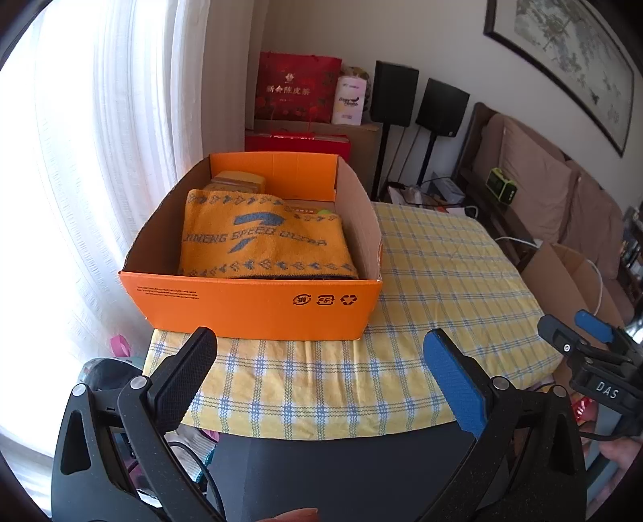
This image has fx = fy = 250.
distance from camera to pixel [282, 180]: 16.9 in
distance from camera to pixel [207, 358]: 3.6 in
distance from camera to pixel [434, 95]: 28.9 in
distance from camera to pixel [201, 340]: 3.5 in
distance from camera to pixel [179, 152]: 12.6 in
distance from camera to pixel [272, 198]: 12.3 in
